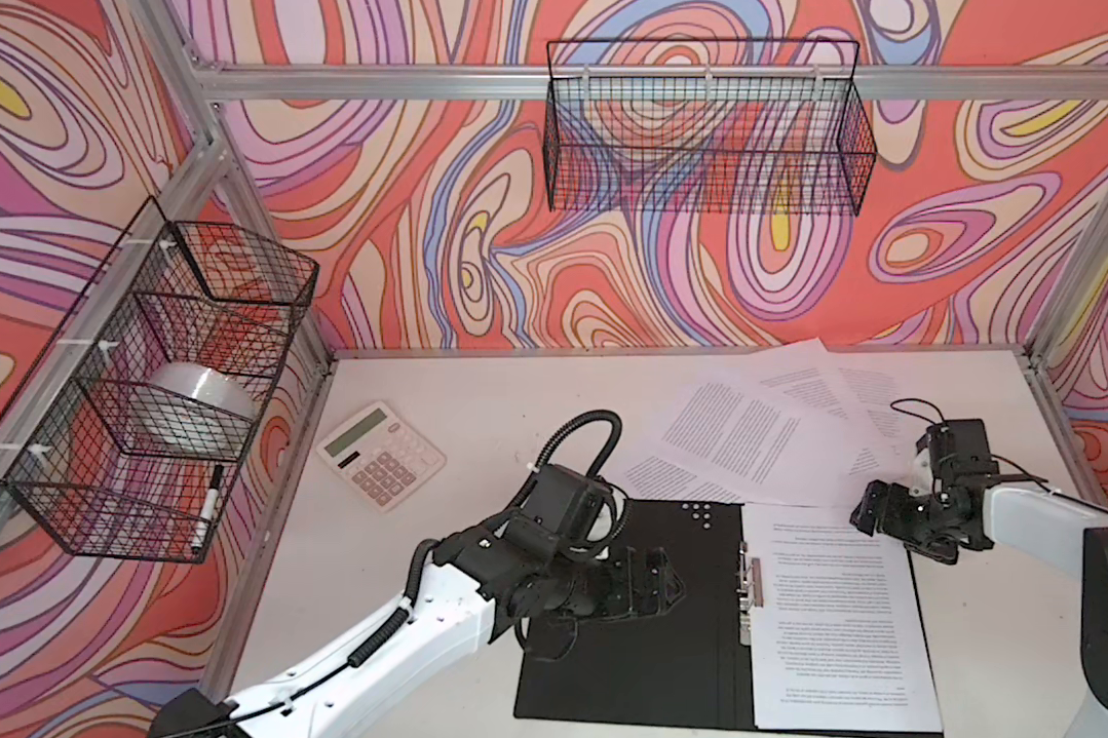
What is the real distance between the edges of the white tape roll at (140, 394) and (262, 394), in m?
0.10
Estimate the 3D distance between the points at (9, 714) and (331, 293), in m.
0.69
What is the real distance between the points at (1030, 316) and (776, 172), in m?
0.53
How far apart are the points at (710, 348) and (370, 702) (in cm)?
90.0
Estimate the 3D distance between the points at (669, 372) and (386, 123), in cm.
56.5
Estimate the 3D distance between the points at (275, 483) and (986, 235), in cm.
112.5
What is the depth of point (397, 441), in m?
1.09
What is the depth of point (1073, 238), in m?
1.13
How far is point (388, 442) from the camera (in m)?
1.08
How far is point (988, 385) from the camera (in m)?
1.22
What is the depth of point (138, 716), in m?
0.82
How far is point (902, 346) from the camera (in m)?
1.28
